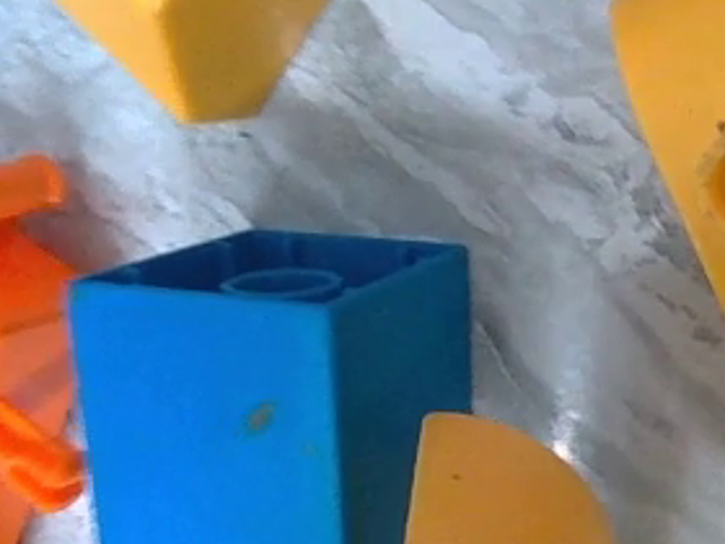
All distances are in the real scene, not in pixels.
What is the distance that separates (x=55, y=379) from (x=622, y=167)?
0.081 m

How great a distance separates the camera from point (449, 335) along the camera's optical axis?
0.385ft

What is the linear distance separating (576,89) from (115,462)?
64 mm

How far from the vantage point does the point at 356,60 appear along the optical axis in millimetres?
124

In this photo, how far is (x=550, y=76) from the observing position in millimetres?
112

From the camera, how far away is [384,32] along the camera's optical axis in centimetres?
12.1

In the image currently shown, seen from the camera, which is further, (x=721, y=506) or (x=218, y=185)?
(x=218, y=185)

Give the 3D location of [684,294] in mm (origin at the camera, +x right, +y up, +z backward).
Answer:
(36, -2, -109)

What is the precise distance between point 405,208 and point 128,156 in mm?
42

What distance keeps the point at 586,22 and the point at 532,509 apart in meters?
0.055

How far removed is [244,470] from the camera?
0.340 feet

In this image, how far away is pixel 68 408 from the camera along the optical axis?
14.9 cm

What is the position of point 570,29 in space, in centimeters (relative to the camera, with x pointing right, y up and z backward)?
(2.3, 2.7, -11.0)

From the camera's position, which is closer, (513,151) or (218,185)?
(513,151)

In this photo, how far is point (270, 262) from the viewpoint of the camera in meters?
0.130

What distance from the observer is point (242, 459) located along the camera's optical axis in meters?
0.104

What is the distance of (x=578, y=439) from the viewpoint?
119 millimetres

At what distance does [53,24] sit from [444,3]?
0.058 m

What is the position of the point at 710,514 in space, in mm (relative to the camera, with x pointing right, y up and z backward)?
(40, -28, -113)

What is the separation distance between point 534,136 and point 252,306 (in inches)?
1.51
